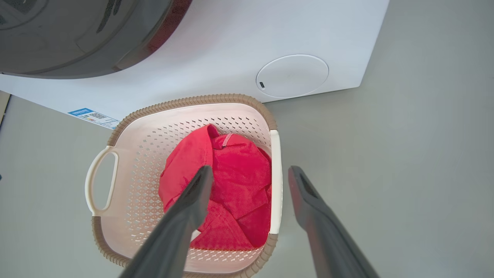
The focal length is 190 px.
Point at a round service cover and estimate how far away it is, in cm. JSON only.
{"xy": [291, 75], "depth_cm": 26.0}
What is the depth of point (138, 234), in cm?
31.7
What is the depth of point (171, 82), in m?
0.269
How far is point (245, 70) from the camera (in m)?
0.243
